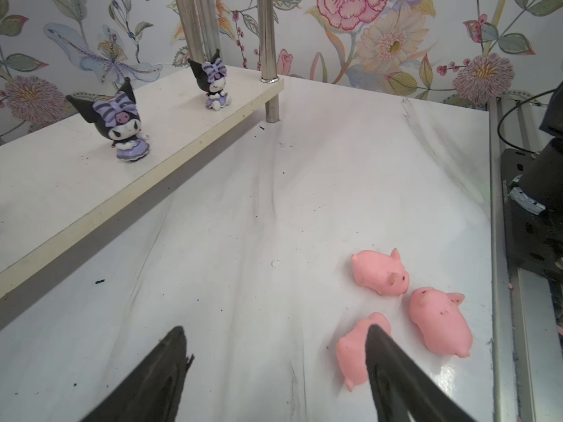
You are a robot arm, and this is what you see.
How far apart, point to point, are the table at (x=235, y=225) and the spot at pixel (x=81, y=144) (centimeters)? Leave out the unit.
19.8
Distance of the spot at pixel (x=131, y=109) from the lens (centimeters)? Leave out the unit.
21.1
What's the as-the-crow-flies distance from the spot at pixel (x=112, y=195) to the spot at pixel (x=543, y=331) (centimeters)? Leave out the unit.
36.6
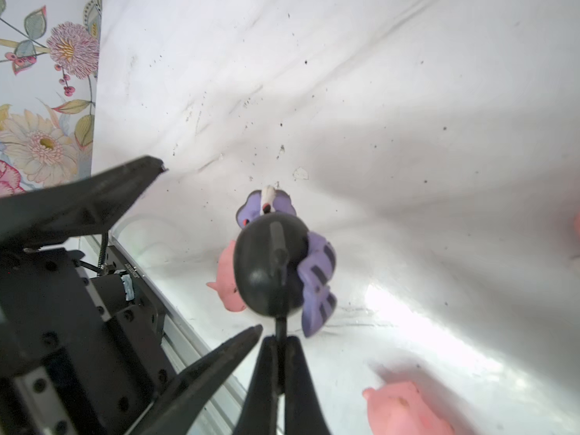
How far apart, point to point, are the purple-and-white figurine at (x=316, y=271) and the spot at pixel (x=483, y=287) (centimeters)? Leave out the unit.
8.5
Distance of the spot at pixel (x=414, y=301) from the lens (centimeters)? Leave out the unit.
14.2
What's the as-the-crow-flies distance from the spot at pixel (x=336, y=387) to the spot at pixel (x=414, y=301) (centimeters)? Leave out the unit.
7.7
